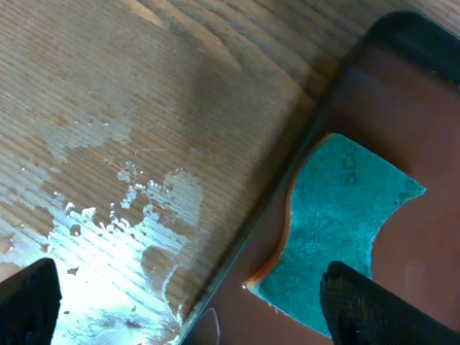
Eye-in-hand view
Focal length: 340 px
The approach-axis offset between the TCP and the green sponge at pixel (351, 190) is 0.106 metres.
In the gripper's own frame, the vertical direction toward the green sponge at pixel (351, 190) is down.
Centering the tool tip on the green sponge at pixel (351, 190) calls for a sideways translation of 0.099 metres to the right.
